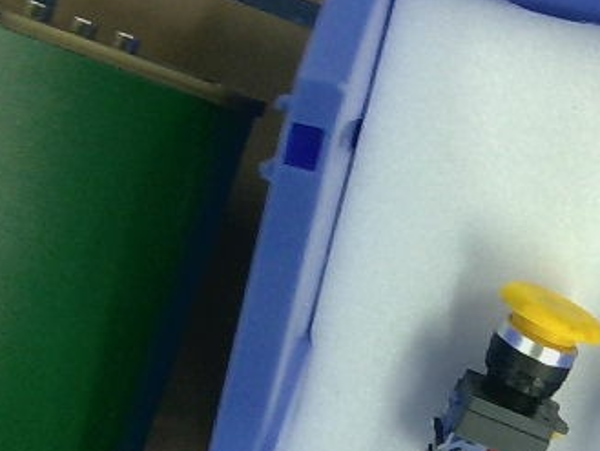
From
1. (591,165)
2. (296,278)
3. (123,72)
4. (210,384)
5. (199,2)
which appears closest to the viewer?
(296,278)

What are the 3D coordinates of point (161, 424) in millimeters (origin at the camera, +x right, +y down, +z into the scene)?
(-57, 83, 359)

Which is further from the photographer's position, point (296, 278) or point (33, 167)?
point (33, 167)

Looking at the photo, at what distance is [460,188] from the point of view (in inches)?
11.84

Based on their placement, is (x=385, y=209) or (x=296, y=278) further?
(x=385, y=209)

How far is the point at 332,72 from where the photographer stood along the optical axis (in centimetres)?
19.7

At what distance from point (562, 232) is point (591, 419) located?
2.88 inches

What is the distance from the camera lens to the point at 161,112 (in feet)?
0.87

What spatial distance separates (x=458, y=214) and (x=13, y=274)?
0.15 m

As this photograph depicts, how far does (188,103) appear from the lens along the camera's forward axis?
26.5 cm

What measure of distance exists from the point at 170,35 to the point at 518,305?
0.548ft

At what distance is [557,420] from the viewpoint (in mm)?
287

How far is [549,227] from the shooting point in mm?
300

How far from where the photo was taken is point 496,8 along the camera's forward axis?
28.9 cm

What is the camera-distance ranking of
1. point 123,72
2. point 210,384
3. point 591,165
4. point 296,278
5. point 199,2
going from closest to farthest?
point 296,278
point 123,72
point 591,165
point 199,2
point 210,384

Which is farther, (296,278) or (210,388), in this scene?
(210,388)

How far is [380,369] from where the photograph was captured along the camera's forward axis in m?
0.31

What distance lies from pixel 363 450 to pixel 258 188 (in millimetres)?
109

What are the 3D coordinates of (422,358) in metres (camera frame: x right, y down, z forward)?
(0.045, 0.050, 0.312)

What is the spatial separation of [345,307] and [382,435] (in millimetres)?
52

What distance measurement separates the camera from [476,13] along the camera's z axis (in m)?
0.29

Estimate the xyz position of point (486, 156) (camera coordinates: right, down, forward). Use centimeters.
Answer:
(6.6, -2.5, 29.8)

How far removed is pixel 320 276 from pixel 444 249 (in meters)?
0.05
